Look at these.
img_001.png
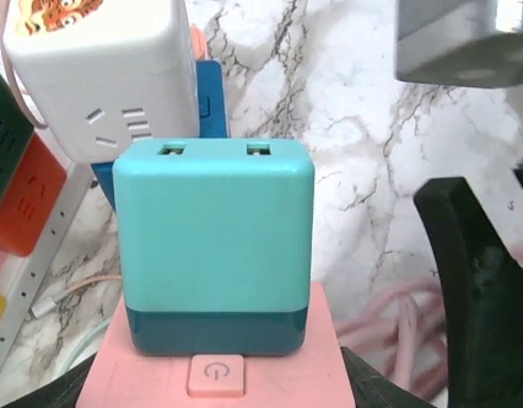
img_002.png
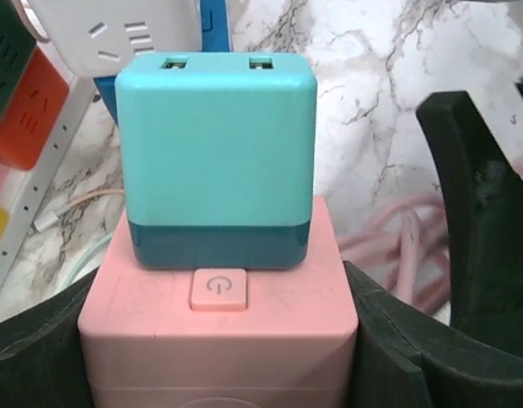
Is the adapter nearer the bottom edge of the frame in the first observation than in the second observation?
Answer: Yes.
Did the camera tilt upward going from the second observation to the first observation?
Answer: Yes.
